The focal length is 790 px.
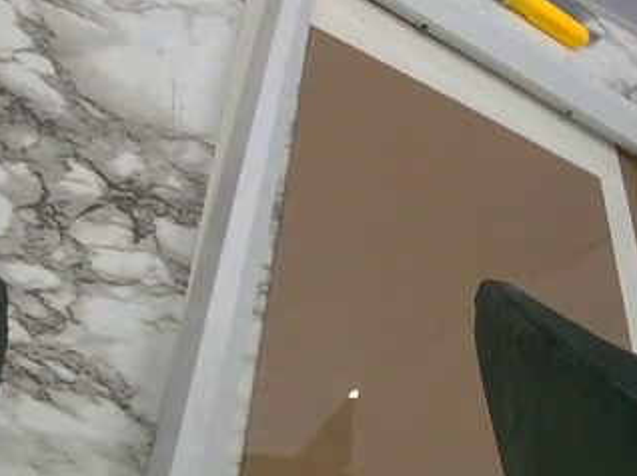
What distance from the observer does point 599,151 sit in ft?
1.880

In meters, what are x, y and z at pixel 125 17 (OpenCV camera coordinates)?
(-0.097, -0.111, 0.383)

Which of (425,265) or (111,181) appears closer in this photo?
(111,181)

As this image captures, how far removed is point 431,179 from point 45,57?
8.71 inches

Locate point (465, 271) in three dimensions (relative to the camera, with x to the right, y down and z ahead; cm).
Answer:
(7.9, 1.8, 43.1)

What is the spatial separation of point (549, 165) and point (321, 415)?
0.894ft

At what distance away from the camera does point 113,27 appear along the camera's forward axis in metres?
0.375

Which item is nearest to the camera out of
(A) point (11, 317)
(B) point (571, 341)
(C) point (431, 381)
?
(B) point (571, 341)

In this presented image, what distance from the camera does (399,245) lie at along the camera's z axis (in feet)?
1.353

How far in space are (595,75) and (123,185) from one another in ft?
1.446

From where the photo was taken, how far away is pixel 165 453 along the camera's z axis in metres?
0.291

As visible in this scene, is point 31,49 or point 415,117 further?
point 415,117

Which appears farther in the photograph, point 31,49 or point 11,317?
point 31,49

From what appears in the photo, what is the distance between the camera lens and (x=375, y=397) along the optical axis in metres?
0.357

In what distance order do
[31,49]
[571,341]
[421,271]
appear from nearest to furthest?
[571,341] < [31,49] < [421,271]

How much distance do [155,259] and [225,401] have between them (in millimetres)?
66

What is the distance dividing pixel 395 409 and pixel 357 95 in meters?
0.185

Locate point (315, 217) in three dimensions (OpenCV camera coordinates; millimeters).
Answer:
(-2, -11, 390)

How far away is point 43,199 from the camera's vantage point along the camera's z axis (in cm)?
31.2

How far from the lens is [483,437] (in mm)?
382

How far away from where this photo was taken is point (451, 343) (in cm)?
39.9

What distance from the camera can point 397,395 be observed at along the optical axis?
0.365 m

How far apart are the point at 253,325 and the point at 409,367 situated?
0.083 metres
